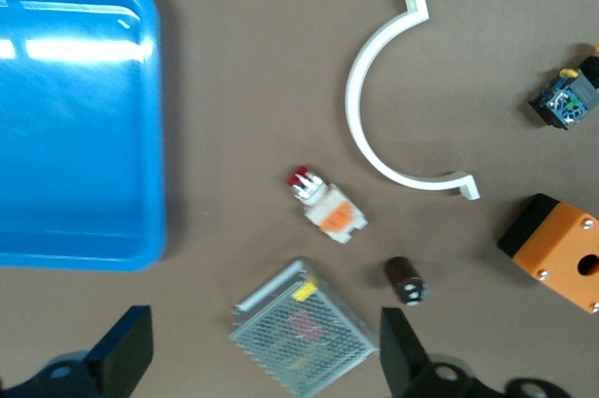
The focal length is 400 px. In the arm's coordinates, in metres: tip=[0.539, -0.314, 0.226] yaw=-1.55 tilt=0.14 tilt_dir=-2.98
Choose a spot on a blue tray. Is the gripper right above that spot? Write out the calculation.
Blue tray: at (63, 191)
Going straight down, the gripper lands at: (275, 189)
Offset right in the picture ≈ -0.206 m
Offset up in the picture ≈ 0.004 m
Picture right, in the arm's axes = (cos(yaw), sin(yaw)) = (cos(-1.55), sin(-1.55)) = (0.021, -1.000)
Picture up, in the arm's axes = (-sin(yaw), cos(yaw)) = (1.000, 0.021)
Move = offset right · picture right + offset up · picture up = -0.206 · (0.021, -1.000) + 0.004 · (1.000, 0.021) = (0.000, 0.206) m
New position = tip + move = (0.539, -0.314) + (0.000, 0.206) = (0.539, -0.108) m
Length of the move = √(0.000² + 0.206²) = 0.206 m
Lined up (within 0.02 m)? 0.206 ≥ 0.02, so no
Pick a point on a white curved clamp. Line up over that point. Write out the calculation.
White curved clamp: at (416, 13)
Going straight down, the gripper lands at: (275, 189)
Offset right in the picture ≈ 0.123 m
Offset up in the picture ≈ 0.155 m
Picture right, in the arm's axes = (cos(yaw), sin(yaw)) = (cos(-1.55), sin(-1.55)) = (0.021, -1.000)
Picture up, in the arm's axes = (-sin(yaw), cos(yaw)) = (1.000, 0.021)
Move = offset right · picture right + offset up · picture up = 0.123 · (0.021, -1.000) + 0.155 · (1.000, 0.021) = (0.158, -0.120) m
New position = tip + move = (0.539, -0.314) + (0.158, -0.120) = (0.697, -0.434) m
Length of the move = √(0.158² + (-0.120)²) = 0.198 m
Lined up before the move (within 0.02 m)? 0.198 ≥ 0.02, so no
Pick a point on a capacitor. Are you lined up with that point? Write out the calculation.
Capacitor: at (409, 287)
Going straight down, the gripper lands at: (275, 189)
Offset right in the picture ≈ 0.122 m
Offset up in the picture ≈ -0.086 m
Picture right, in the arm's axes = (cos(yaw), sin(yaw)) = (cos(-1.55), sin(-1.55)) = (0.021, -1.000)
Picture up, in the arm's axes = (-sin(yaw), cos(yaw)) = (1.000, 0.021)
Move = offset right · picture right + offset up · picture up = 0.122 · (0.021, -1.000) + (-0.086) · (1.000, 0.021) = (-0.083, -0.124) m
New position = tip + move = (0.539, -0.314) + (-0.083, -0.124) = (0.456, -0.438) m
Length of the move = √((-0.083)² + (-0.124)²) = 0.149 m
Lined up (within 0.02 m)? 0.149 ≥ 0.02, so no
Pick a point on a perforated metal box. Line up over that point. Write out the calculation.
Perforated metal box: at (298, 328)
Going straight down, the gripper lands at: (275, 189)
Offset right in the picture ≈ 0.019 m
Offset up in the picture ≈ -0.132 m
Picture right, in the arm's axes = (cos(yaw), sin(yaw)) = (cos(-1.55), sin(-1.55)) = (0.021, -1.000)
Picture up, in the arm's axes = (-sin(yaw), cos(yaw)) = (1.000, 0.021)
Move = offset right · picture right + offset up · picture up = 0.019 · (0.021, -1.000) + (-0.132) · (1.000, 0.021) = (-0.132, -0.022) m
New position = tip + move = (0.539, -0.314) + (-0.132, -0.022) = (0.407, -0.336) m
Length of the move = √((-0.132)² + (-0.022)²) = 0.134 m
Lined up before the move (within 0.02 m)? 0.134 ≥ 0.02, so no
